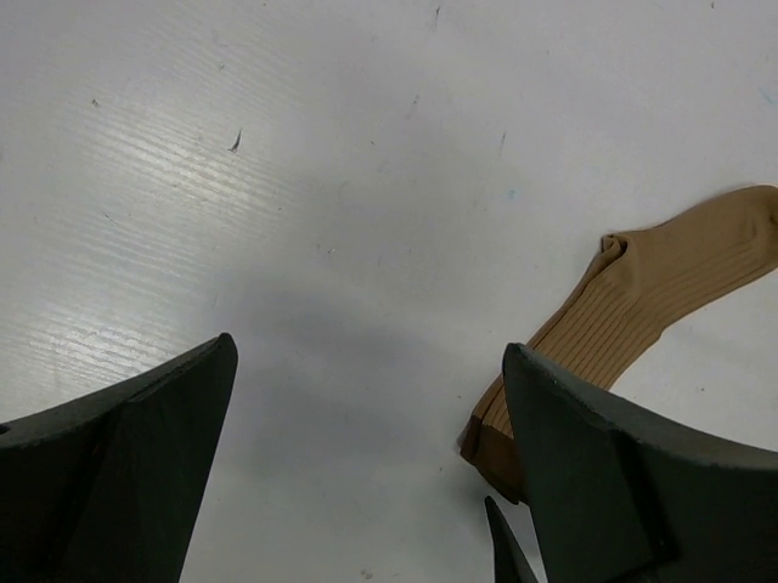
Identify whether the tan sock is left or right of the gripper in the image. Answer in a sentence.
The answer is right.
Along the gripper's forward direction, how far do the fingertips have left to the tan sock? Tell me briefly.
Roughly 15.6 cm ahead of the tips.
